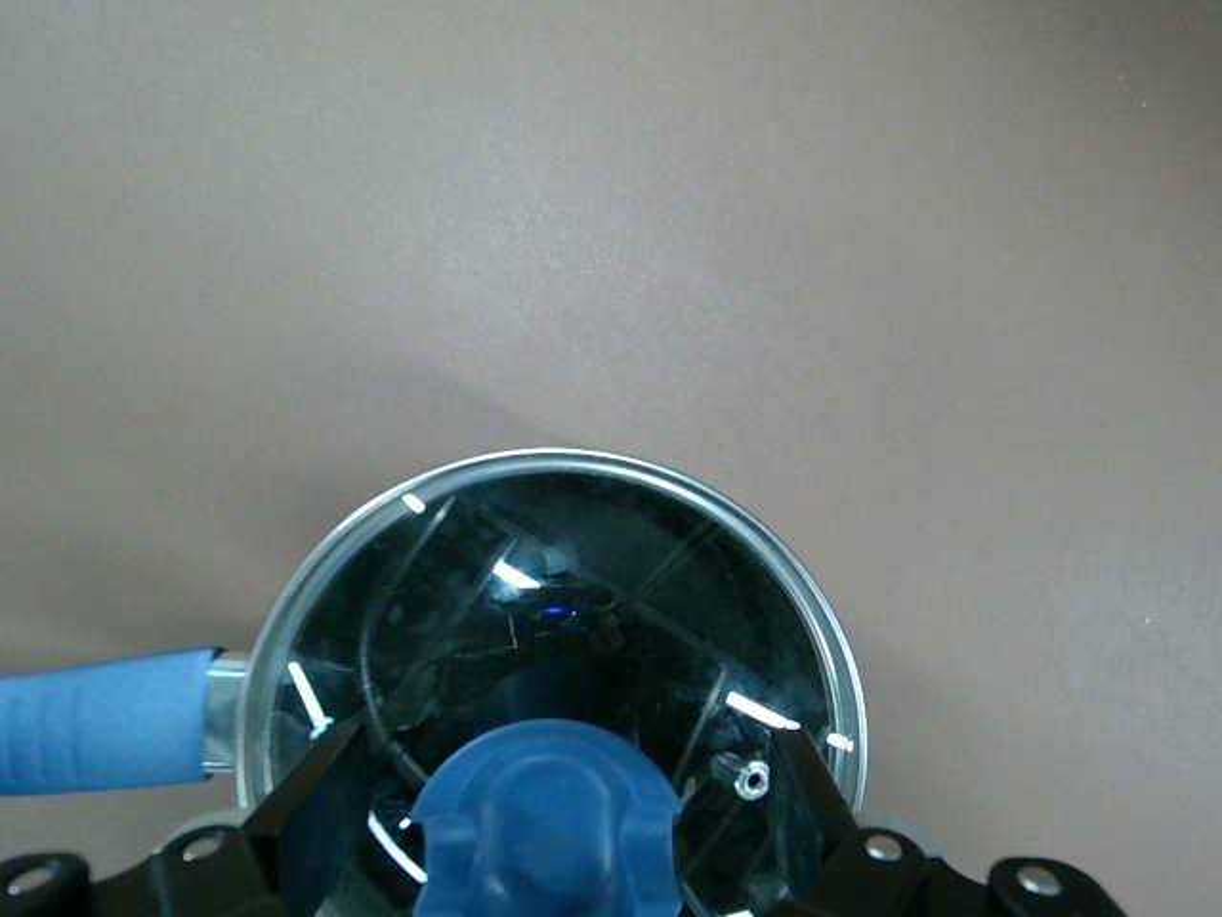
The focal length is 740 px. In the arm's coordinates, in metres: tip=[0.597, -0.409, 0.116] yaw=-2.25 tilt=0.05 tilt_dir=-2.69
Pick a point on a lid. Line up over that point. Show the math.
Lid: pixel (541, 583)
Going straight down, the gripper lands at: (570, 746)
Gap right in the image ~ -0.008 m
Gap up in the image ~ 0.024 m
Image right, in the arm's axes = (cos(yaw), sin(yaw)) = (cos(-2.25), sin(-2.25)) = (-0.628, -0.778)
Image up, in the arm's axes = (-sin(yaw), cos(yaw)) = (0.778, -0.628)
Move = gap right * image right + gap up * image up = -0.008 * (-0.628, -0.778) + 0.024 * (0.778, -0.628) = (0.024, -0.009) m
Goal = tip + move = (0.597, -0.409) + (0.024, -0.009) = (0.621, -0.418) m
Length of the move = sqrt(0.024**2 + (-0.009)**2) = 0.026 m
Lined up already (within 0.02 m)? 0.026 >= 0.02, so no
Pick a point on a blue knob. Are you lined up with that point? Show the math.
Blue knob: pixel (545, 820)
Going straight down, the gripper lands at: (570, 746)
Gap right in the image ~ -0.005 m
Gap up in the image ~ -0.011 m
Image right, in the arm's axes = (cos(yaw), sin(yaw)) = (cos(-2.25), sin(-2.25)) = (-0.628, -0.778)
Image up, in the arm's axes = (-sin(yaw), cos(yaw)) = (0.778, -0.628)
Move = gap right * image right + gap up * image up = -0.005 * (-0.628, -0.778) + (-0.011) * (0.778, -0.628) = (-0.005, 0.011) m
Goal = tip + move = (0.597, -0.409) + (-0.005, 0.011) = (0.592, -0.398) m
Length of the move = sqrt((-0.005)**2 + 0.011**2) = 0.012 m
Lined up (within 0.02 m)? 0.012 < 0.02, so yes
